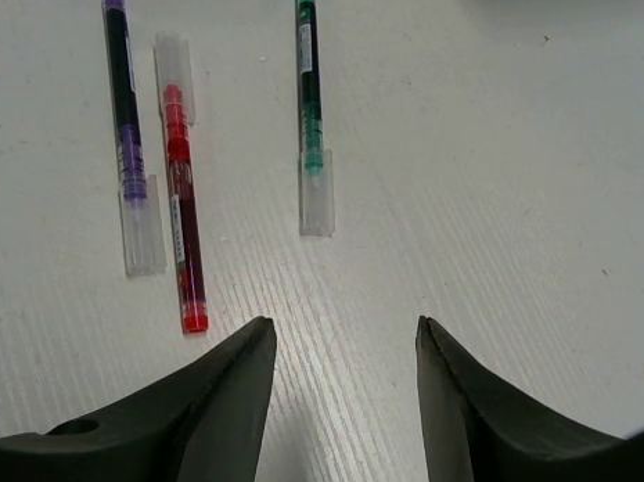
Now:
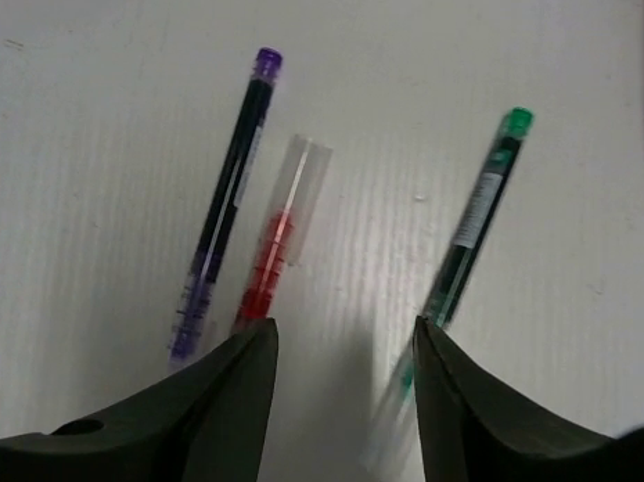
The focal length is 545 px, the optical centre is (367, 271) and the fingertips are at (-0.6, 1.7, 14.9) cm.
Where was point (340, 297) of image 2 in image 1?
[236, 135]
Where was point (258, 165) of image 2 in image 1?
[137, 66]
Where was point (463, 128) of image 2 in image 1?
[272, 8]
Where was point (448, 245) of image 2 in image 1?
[296, 79]
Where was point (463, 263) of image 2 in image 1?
[312, 82]
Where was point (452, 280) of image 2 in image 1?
[309, 92]
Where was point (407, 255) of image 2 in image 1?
[271, 97]
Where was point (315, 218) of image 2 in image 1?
[195, 89]
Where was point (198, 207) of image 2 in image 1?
[104, 104]
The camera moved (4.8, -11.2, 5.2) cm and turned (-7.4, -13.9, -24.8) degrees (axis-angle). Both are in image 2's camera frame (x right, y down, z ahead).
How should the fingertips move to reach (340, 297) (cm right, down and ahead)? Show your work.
In image 1: (236, 135)
Lens distortion: small
With the camera's turn undone = (236, 135) rotated by (7.4, 13.9, 24.8) degrees = (450, 46)
Disparity in y = 46 - 297 = -251 px
Pixels from centre = 46 - 271 = -225 px
Depth = (focal length · move down - pixels from centre · move ahead) / disparity = (545 · (-11.2) - (-225) · 5.2) / (-251) = (-6104 - (-1170)) / (-251) = -4934 / (-251) = 19.7 cm
Right of the camera = (x - centre x) · depth / focal length = (340 - 367) · 19.7 / 545 = -1.0 cm
Down from the camera = (y - centre y) · depth / focal length = (297 - 271) · 19.7 / 545 = 0.9 cm
Offset = (right, down, depth) - fingertips = (-1.0, 0.9, 19.7) - (-0.6, 1.7, 14.9) = (-0.4, -0.8, 4.8) cm
Would the fingertips close on that exact spot? no
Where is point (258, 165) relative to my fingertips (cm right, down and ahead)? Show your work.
In image 1: (137, 66)
Lens distortion: small
With the camera's turn undone = (137, 66) rotated by (7.4, 13.9, 24.8) degrees = (388, -57)
Disparity in y = -57 - 165 = -222 px
Pixels from centre = -57 - 271 = -328 px
Depth = (focal length · move down - pixels from centre · move ahead) / disparity = (545 · (-11.2) - (-328) · 5.2) / (-222) = (-6104 - (-1705.6)) / (-222) = -4398.4 / (-222) = 19.8 cm
Right of the camera = (x - centre x) · depth / focal length = (258 - 367) · 19.8 / 545 = -4.0 cm
Down from the camera = (y - centre y) · depth / focal length = (165 - 271) · 19.8 / 545 = -3.9 cm
Offset = (right, down, depth) - fingertips = (-4.0, -3.9, 19.8) - (-0.6, 1.7, 14.9) = (-3.4, -5.6, 4.9) cm
Would the fingertips close on that exact spot? no
